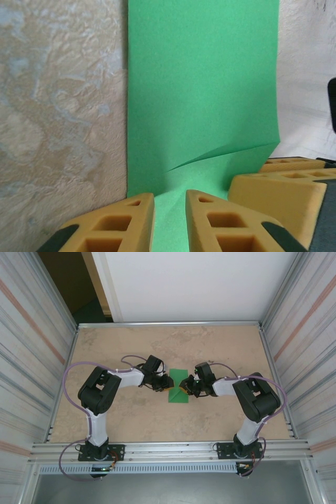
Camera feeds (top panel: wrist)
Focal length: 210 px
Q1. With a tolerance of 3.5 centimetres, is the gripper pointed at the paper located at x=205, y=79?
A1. no

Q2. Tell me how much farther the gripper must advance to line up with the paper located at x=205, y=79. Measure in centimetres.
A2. Measured along the approach axis, the fingertips are short of the paper located at x=205, y=79 by 2.6 centimetres.

